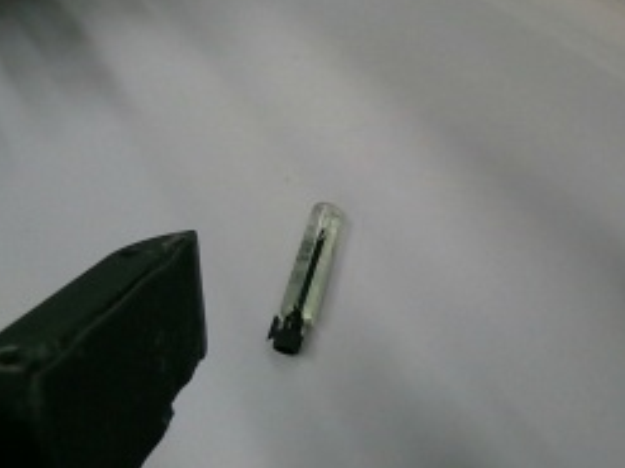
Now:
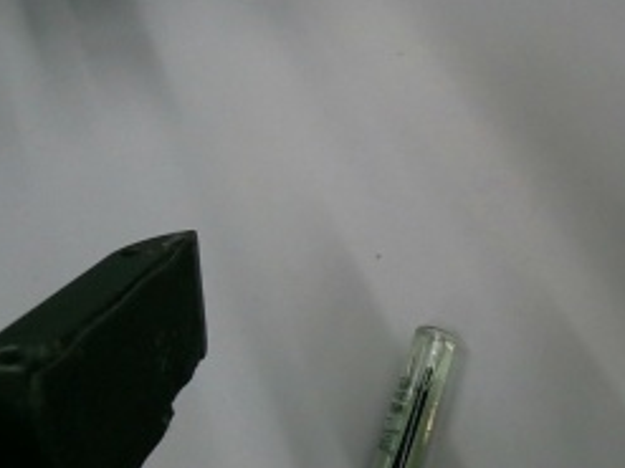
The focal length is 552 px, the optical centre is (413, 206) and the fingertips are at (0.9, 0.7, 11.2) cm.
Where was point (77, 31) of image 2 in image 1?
[45, 69]
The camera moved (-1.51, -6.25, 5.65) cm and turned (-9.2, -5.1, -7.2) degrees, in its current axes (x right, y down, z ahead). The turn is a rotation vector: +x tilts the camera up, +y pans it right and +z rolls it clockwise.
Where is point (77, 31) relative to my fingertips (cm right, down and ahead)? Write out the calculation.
In image 1: (45, 69)
Lens distortion: small
With the camera's turn undone = (45, 69) rotated by (9.2, 5.1, 7.2) degrees = (118, -63)
Disparity in y = -63 - 31 = -94 px
Pixels from centre = -63 - 206 = -269 px
Depth = (focal length * move down - pixels from centre * move ahead) / disparity = (552 * (-6.25) - (-269) * 5.65) / (-94) = (-3450 - (-1519.85)) / (-94) = -1930.15 / (-94) = 20.5 cm
Right of the camera ~ -12.6 cm
Down from the camera ~ -6.6 cm
Offset = (right, down, depth) - fingertips = (-12.6, -6.6, 20.5) - (0.9, 0.7, 11.2) = (-13.5, -7.3, 9.3) cm
Between the fingers? no
